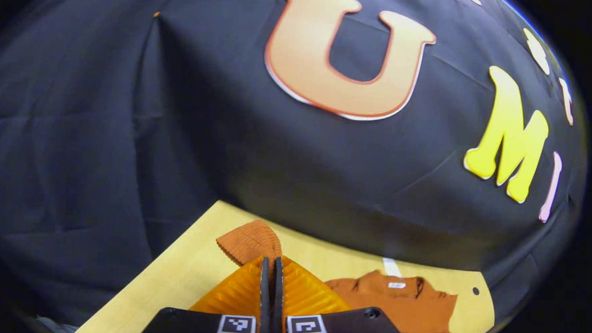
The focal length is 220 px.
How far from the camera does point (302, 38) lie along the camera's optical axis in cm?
33.1

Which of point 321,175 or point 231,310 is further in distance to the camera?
point 321,175

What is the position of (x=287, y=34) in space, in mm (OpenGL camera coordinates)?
(-10, 285, -329)

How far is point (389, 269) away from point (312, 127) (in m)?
0.419

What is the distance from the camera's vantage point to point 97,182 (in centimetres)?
32.7

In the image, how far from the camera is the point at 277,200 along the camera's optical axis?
44.8 centimetres

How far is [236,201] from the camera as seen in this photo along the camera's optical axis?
1.620 feet

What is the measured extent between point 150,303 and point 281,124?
1.357 ft

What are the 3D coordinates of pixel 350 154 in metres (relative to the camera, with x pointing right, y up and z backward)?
(0.098, 0.024, -0.376)

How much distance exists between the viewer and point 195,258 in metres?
0.321

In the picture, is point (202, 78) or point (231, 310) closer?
point (231, 310)

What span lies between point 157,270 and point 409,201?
484 millimetres

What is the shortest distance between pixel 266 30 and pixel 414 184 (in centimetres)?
43.5

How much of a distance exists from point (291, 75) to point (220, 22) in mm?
209

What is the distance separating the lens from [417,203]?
0.366m

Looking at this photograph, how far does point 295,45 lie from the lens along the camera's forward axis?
33.5 cm

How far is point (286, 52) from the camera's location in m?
0.340

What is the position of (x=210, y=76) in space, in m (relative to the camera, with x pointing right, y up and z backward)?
(-0.166, 0.207, -0.366)

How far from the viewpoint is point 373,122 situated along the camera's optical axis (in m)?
0.353

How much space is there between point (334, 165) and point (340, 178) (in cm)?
3.2
